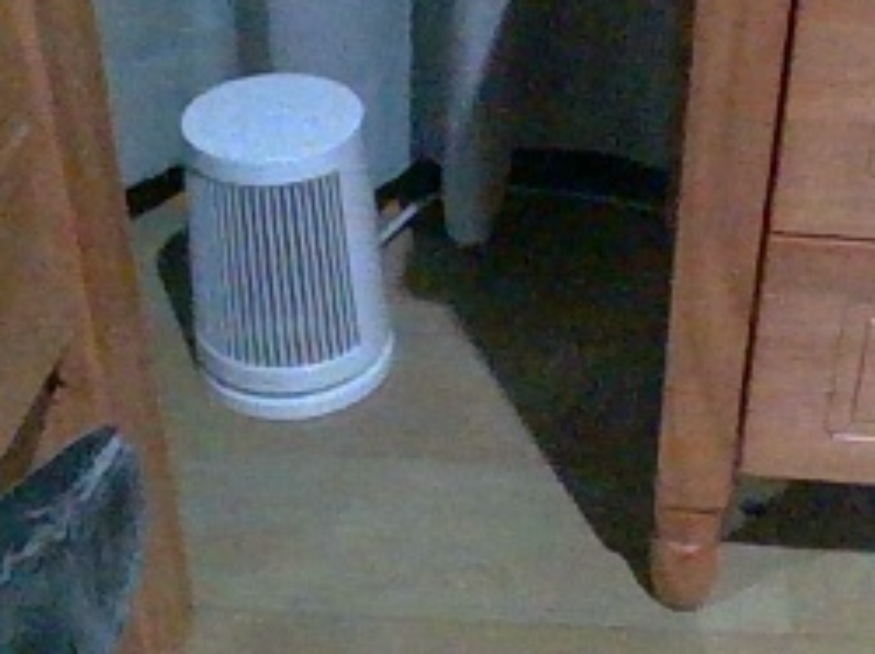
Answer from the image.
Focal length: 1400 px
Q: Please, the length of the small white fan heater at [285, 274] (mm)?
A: Probably 227 mm.
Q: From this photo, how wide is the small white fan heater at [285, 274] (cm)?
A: About 11.7 cm, judging by the image.
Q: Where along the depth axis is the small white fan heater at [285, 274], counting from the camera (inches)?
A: The camera is 34.5 in from the small white fan heater at [285, 274].
